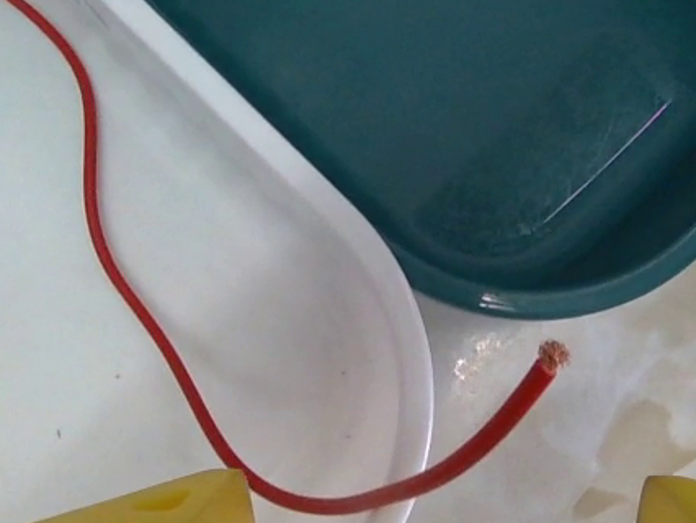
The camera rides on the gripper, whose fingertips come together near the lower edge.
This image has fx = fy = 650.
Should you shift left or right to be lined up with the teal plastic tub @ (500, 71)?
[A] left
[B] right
[B]
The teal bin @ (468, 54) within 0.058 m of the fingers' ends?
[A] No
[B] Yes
[A]
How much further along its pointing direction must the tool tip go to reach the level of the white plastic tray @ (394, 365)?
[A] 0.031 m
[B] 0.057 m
[A]
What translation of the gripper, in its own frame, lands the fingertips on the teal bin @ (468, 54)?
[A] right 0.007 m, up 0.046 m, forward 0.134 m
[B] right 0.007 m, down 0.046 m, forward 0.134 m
[A]
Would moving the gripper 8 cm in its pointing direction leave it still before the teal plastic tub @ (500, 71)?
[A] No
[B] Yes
[B]
